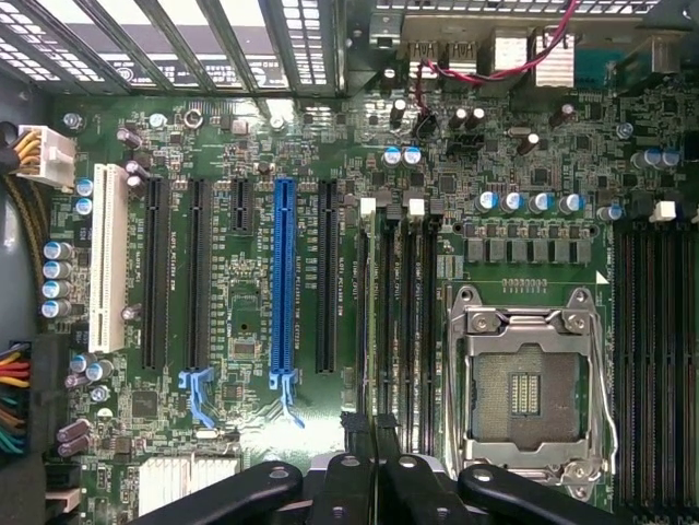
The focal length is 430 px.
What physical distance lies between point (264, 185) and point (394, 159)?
0.212ft

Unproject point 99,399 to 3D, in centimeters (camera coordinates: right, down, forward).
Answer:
(-12.0, 6.4, 20.6)

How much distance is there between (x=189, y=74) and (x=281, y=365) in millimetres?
140

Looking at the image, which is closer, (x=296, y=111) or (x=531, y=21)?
(x=531, y=21)

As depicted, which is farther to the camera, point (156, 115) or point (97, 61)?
point (156, 115)

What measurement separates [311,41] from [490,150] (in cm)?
10.3

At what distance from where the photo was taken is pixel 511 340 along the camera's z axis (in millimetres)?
204

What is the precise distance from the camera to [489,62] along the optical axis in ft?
0.64

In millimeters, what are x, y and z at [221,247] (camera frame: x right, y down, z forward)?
(-63, -10, 211)

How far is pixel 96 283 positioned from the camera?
0.646 ft

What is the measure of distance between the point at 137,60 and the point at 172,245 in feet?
0.27

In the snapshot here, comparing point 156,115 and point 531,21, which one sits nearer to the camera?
point 531,21

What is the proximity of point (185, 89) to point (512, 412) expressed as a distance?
22.3cm

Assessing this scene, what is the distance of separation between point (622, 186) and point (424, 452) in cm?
16.4

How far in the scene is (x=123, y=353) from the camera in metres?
0.21

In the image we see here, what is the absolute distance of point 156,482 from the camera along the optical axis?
7.82 inches

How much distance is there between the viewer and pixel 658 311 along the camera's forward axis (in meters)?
0.21

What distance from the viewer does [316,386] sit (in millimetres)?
209

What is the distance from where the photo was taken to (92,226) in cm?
20.8

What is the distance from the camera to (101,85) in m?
0.20

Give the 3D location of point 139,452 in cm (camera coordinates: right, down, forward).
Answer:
(-10.2, 9.0, 20.8)
